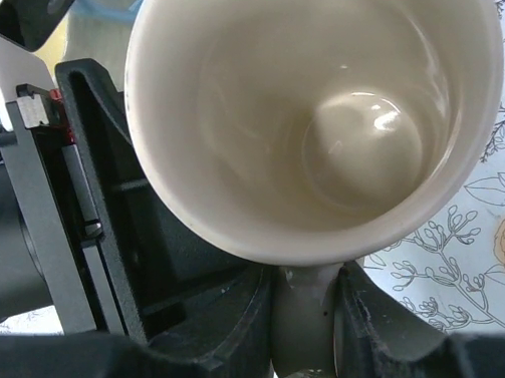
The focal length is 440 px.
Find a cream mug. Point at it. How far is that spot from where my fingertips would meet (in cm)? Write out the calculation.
Where the fingertips would meet: pixel (306, 260), depth ≈ 14.9 cm
Cream mug: pixel (314, 75), depth ≈ 14.8 cm
Ahead = object depth - fingertip depth = 14.8 - 14.9 = -0.1 cm
Right of the fingertips ≈ 0.3 cm
Down from the fingertips ≈ -6.3 cm
Distance = √(ahead² + right² + down²) = √((-0.1)² + 0.3² + (-6.3)²) = 6.3 cm
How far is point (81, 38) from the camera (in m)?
0.211
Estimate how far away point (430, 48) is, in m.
0.123
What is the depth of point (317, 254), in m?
0.101
